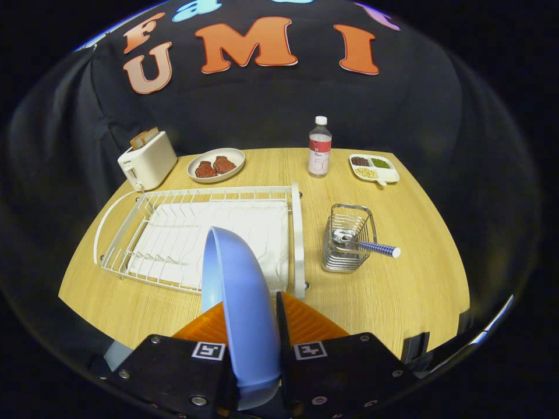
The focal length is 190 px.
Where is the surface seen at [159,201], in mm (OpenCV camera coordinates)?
(-344, -32, 471)

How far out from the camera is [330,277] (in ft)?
1.00

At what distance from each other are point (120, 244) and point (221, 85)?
2.219ft

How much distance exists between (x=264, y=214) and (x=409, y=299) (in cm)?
36.5

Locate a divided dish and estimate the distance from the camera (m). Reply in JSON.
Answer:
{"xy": [374, 168], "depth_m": 0.511}

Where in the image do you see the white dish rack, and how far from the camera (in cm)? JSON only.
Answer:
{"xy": [181, 229], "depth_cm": 39.4}

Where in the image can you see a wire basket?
(347,247)

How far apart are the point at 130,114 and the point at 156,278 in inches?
33.78

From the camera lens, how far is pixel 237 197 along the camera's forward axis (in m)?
0.46

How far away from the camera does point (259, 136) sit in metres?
0.69

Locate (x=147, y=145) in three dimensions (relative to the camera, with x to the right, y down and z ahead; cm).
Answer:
(-40.3, -23.7, 45.9)

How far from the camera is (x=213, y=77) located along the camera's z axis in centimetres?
48.8

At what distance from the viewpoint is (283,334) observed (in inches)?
3.16

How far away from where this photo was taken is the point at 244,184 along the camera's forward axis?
513mm

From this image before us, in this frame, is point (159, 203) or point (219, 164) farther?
point (219, 164)

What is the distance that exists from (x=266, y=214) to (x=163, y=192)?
0.26 m

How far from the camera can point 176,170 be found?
61.6 cm

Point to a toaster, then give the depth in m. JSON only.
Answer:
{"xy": [147, 160], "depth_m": 0.461}

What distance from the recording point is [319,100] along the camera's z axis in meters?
0.55

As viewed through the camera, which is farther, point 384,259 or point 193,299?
point 384,259

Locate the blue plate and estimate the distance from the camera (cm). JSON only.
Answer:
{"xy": [240, 291], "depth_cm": 9.1}

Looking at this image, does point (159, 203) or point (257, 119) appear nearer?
point (159, 203)

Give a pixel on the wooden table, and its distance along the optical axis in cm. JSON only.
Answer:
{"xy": [406, 291], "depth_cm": 26.3}
